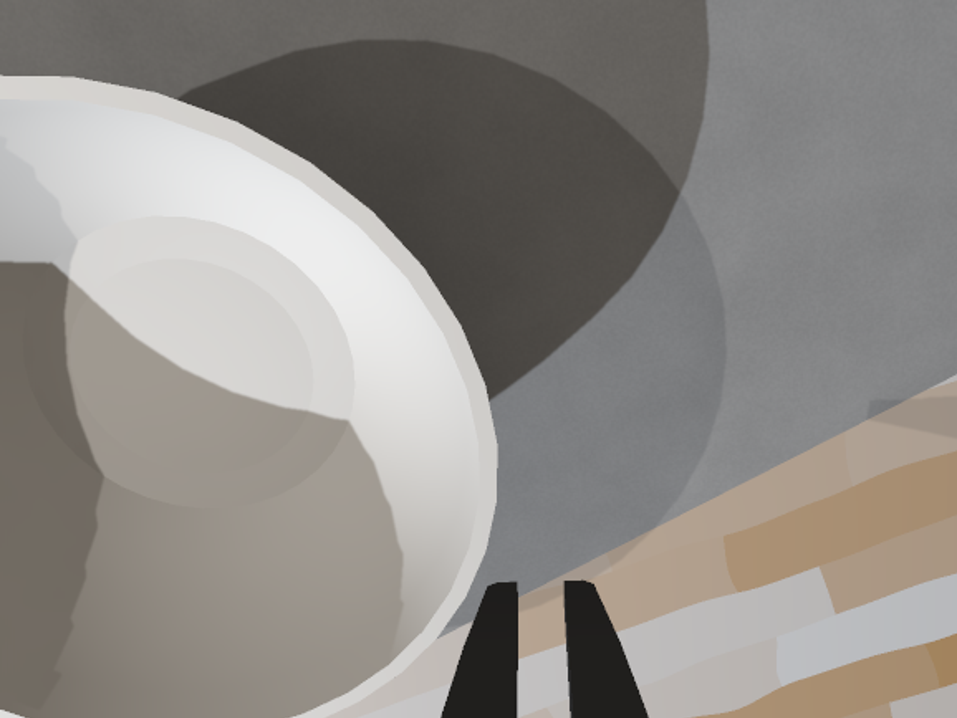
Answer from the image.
Please report the distance between the fingertips and the spot at pixel (x=740, y=670). [millimetres] Roughly is fine.
Answer: about 124 mm
Identify whether the bowl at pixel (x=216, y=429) is left or right of the gripper in the image.
Answer: left
what in-plane offset gets the end effector aligned with the spot at pixel (x=749, y=338) in the wrist cam view
[millimetres] Roughly is fine.
Answer: 46 mm to the right / 8 mm up
What is the remaining forward travel for the fingers to reach the bowl (millimetres)? Roughly is fine.
Answer: about 62 mm
Question for the scene: gripper goes 20 mm ahead in its facing direction — is the spot at pixel (x=454, y=530) still beyond it? True or false?
Answer: true
is the gripper right of the spot at pixel (x=454, y=530)
True or false?
Answer: true
